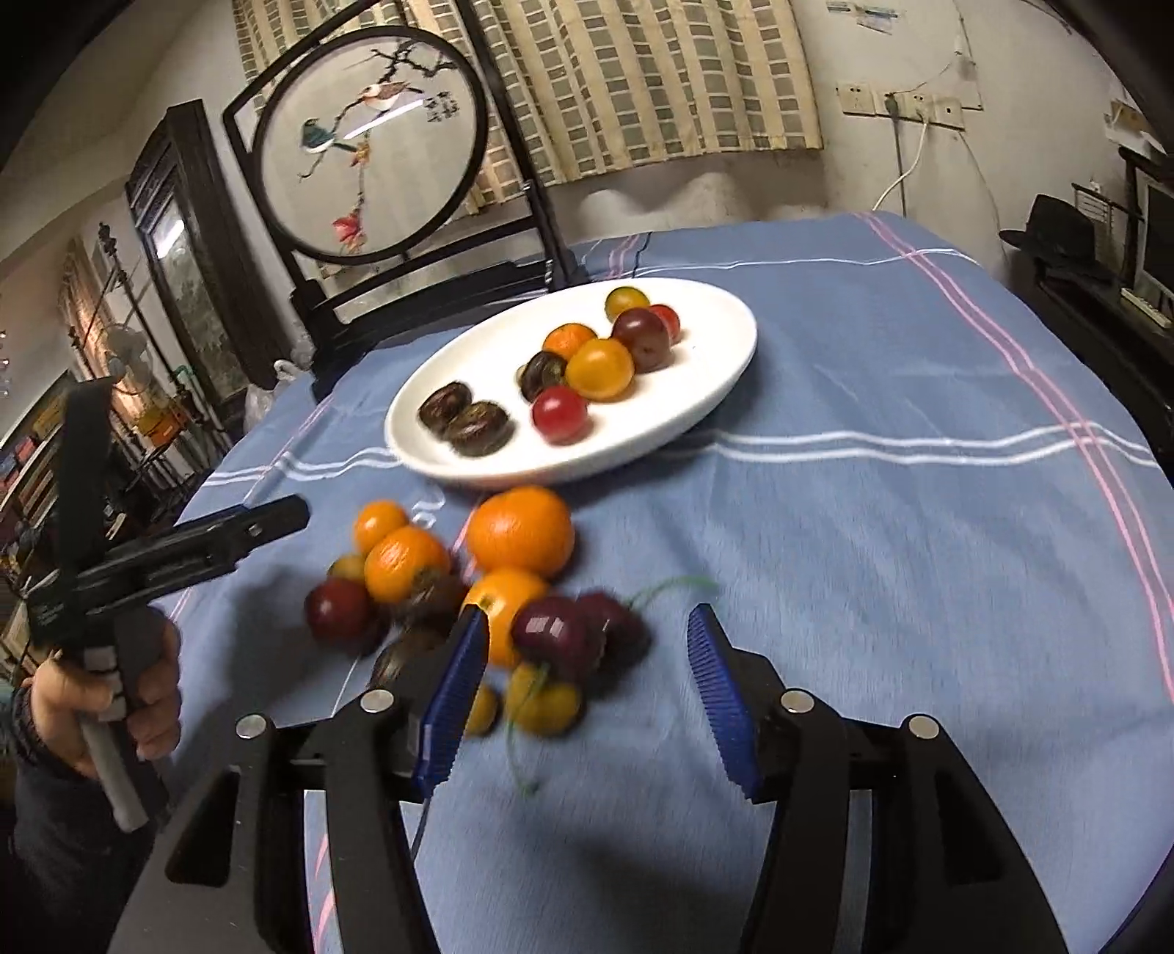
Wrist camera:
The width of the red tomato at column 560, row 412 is 0.031 m.
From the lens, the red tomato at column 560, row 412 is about 0.241 m away.
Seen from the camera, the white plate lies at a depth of 0.195 m.
